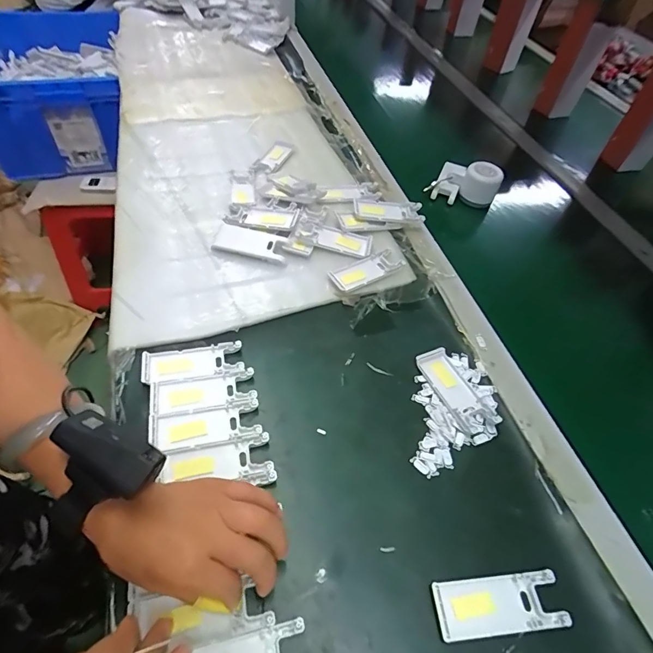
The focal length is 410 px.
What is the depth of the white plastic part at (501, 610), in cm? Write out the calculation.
Opposite edges: (440, 630), (569, 613)
Real size ≈ 10.7 cm
Size in pixels = √((569 − 440)² + (630 − 613)²) = 130 px
Depth = focal length × real size ÷ size in pixels = 410 × 10.7 ÷ 130 = 33.7 cm
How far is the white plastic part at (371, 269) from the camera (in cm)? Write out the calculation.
Opposite edges: (335, 286), (401, 259)
Real size ≈ 9.6 cm
Size in pixels = √((401 − 335)² + (286 − 259)²) = 71 px
Depth = focal length × real size ÷ size in pixels = 410 × 9.6 ÷ 71 = 55.4 cm
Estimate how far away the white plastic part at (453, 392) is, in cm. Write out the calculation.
Opposite edges: (426, 352), (483, 431)
Real size ≈ 10.8 cm
Size in pixels = √((483 − 426)² + (431 − 352)²) = 97 px
Depth = focal length × real size ÷ size in pixels = 410 × 10.8 ÷ 97 = 45.6 cm
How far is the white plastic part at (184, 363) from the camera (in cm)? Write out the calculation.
Opposite edges: (141, 361), (240, 349)
Real size ≈ 10.9 cm
Size in pixels = √((240 − 141)² + (361 − 349)²) = 100 px
Depth = focal length × real size ÷ size in pixels = 410 × 10.9 ÷ 100 = 44.7 cm
